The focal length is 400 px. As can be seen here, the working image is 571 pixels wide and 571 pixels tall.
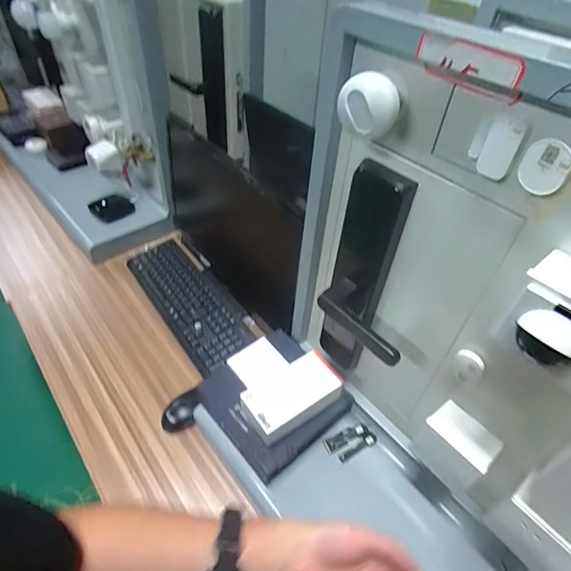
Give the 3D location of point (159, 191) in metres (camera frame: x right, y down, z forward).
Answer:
(-0.383, -0.286, 1.208)

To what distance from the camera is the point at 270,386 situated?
2.154ft

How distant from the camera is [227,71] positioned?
1069 mm

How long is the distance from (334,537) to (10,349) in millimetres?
1846

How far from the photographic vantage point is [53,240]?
122.8 cm

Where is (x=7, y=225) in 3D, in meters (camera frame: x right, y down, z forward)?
(-0.884, -0.190, 1.260)

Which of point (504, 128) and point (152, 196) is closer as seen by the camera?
point (504, 128)

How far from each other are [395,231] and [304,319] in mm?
343

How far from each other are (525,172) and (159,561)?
0.491m

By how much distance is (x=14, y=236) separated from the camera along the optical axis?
1235 millimetres

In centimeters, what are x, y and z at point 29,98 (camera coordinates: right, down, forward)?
(-105.0, -76.7, 162.9)

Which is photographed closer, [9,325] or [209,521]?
[209,521]

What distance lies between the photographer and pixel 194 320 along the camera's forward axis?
94.4cm

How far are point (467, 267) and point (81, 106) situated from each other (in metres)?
1.282

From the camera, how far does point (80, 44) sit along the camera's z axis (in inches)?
41.46

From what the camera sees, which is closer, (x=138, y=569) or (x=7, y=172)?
(x=138, y=569)

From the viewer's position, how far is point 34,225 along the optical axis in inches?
49.96

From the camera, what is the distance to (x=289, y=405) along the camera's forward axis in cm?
62.7

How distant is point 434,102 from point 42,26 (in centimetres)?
113.4

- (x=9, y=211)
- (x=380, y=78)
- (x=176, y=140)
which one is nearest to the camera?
(x=380, y=78)

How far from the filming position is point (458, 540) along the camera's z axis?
659 mm

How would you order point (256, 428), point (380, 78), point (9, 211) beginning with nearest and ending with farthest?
point (380, 78) < point (256, 428) < point (9, 211)

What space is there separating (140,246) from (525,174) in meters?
1.020
